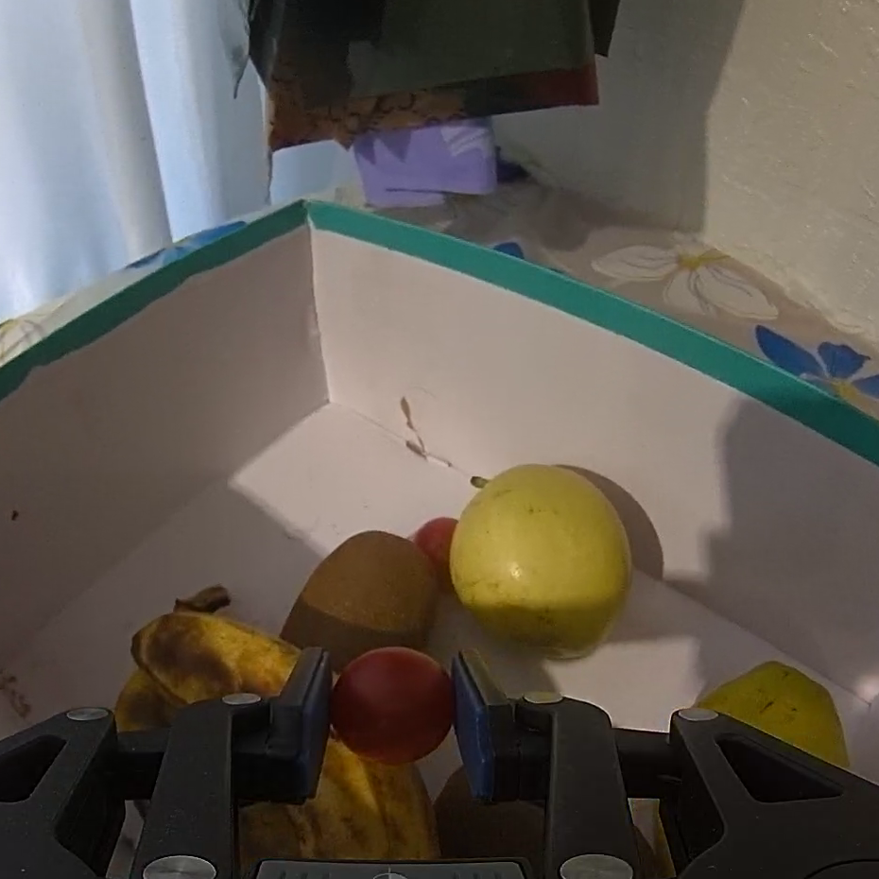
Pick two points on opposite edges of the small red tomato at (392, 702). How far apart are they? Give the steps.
Real span ≈ 2.5 cm
Endpoints: (392, 646), (392, 765)
Span in the image = 765 − 646 = 119 px
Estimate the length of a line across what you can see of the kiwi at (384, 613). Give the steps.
Real span ≈ 4.5 cm
Endpoints: (314, 570), (428, 640)
Span in the image = √((428 − 314)² + (640 − 570)²) = 134 px
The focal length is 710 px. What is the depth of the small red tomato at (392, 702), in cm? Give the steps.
Depth = focal length × real span / span in the image = 710 × 2.5 / 119 = 14.9 cm
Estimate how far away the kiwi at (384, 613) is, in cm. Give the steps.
Depth = focal length × real span / span in the image = 710 × 4.5 / 134 = 23.8 cm
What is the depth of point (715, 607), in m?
0.251
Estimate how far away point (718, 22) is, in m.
0.332
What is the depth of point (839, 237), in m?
0.356
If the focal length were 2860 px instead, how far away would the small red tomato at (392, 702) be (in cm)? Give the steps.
Depth = focal length × real span / span in the image = 2860 × 2.5 / 119 = 60.1 cm
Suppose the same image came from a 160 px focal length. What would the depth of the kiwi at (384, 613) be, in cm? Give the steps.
Depth = focal length × real span / span in the image = 160 × 4.5 / 134 = 5.4 cm
